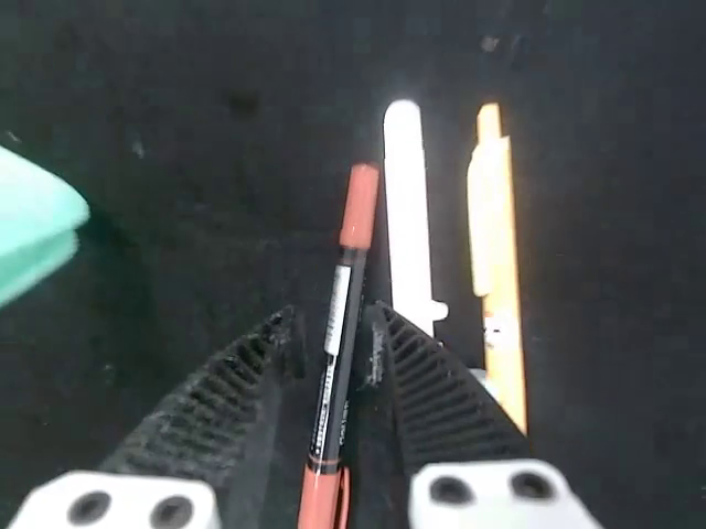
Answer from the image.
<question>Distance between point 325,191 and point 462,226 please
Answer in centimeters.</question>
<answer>My estimate is 4.8cm.</answer>
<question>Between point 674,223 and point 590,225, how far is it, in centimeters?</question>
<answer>About 2.9cm.</answer>
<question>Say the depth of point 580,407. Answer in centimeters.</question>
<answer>17.6cm.</answer>
